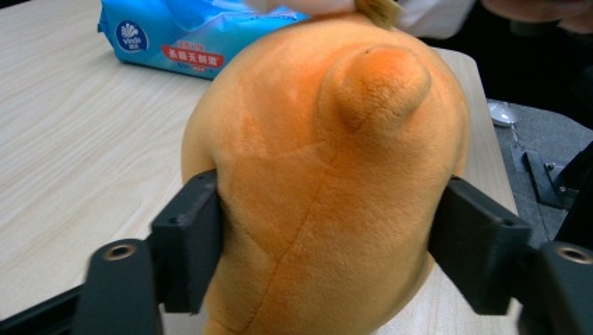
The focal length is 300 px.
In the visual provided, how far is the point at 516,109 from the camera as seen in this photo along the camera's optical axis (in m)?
1.492

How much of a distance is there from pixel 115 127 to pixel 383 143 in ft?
0.768

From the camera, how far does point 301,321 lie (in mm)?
77

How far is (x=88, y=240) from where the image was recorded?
0.542 feet

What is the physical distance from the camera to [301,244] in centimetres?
7.5

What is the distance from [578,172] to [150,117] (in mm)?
1431

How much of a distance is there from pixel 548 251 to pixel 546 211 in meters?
1.306

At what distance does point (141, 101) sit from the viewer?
0.863 ft

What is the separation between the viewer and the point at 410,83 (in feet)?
0.208

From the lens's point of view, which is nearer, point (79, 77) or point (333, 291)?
point (333, 291)

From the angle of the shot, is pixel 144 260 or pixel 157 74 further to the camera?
pixel 157 74

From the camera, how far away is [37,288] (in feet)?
0.478

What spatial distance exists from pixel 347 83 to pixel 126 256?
0.059m

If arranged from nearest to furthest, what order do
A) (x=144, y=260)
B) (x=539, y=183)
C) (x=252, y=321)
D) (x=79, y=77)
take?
1. (x=144, y=260)
2. (x=252, y=321)
3. (x=79, y=77)
4. (x=539, y=183)

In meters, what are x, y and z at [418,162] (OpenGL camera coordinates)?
(0.029, 0.001, -0.071)

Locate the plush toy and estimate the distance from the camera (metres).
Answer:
(329, 140), 0.070 metres

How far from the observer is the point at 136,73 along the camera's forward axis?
0.969 ft

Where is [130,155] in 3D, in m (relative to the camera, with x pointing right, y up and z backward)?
(-0.118, 0.009, -0.214)
